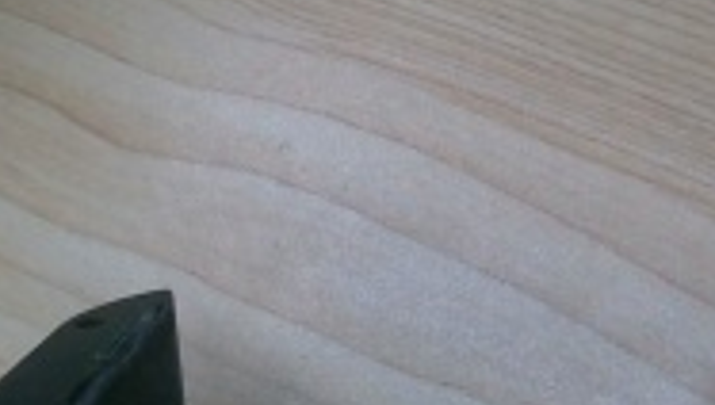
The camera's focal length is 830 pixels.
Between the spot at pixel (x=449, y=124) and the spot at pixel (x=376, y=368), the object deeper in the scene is the spot at pixel (x=449, y=124).
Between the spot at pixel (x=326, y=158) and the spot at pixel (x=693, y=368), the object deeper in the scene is the spot at pixel (x=326, y=158).
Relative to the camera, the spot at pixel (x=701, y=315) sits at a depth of 10.6 cm.
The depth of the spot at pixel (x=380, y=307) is 11.1 cm.
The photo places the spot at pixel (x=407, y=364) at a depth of 10.6 cm.
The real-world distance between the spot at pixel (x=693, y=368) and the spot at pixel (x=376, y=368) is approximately 4.1 cm.
